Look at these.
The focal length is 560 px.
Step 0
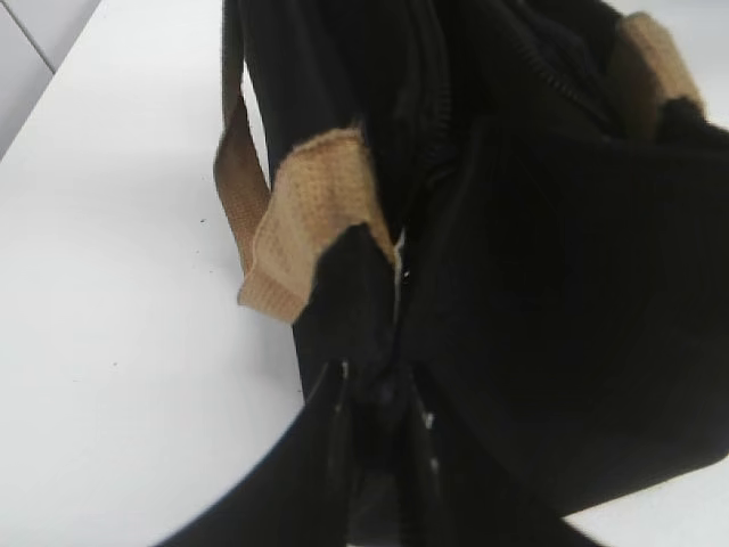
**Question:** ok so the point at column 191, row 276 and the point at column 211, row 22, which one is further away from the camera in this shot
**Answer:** The point at column 211, row 22

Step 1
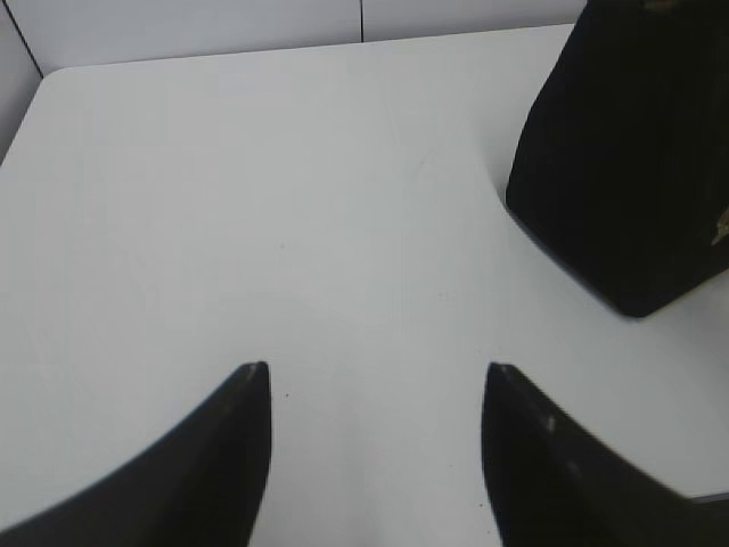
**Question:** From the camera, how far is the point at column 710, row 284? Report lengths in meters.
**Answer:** 0.394 meters

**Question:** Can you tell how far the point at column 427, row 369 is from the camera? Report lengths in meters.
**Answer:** 0.351 meters

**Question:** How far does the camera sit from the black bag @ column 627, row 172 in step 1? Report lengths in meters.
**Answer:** 0.331 meters

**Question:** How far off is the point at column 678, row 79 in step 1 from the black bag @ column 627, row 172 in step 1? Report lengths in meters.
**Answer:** 0.061 meters

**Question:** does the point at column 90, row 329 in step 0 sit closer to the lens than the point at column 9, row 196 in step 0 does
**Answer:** Yes

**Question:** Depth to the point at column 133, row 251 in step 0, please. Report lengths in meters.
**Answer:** 0.380 meters

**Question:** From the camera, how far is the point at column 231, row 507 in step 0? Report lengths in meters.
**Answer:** 0.069 meters

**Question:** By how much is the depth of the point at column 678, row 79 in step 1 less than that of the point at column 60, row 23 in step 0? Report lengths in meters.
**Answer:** 0.241 meters

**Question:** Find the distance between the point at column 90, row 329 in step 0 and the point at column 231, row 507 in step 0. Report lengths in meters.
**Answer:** 0.324 meters

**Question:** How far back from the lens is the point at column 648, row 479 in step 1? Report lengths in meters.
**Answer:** 0.077 meters

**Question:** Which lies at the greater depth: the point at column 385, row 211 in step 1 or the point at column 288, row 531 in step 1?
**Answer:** The point at column 385, row 211 in step 1

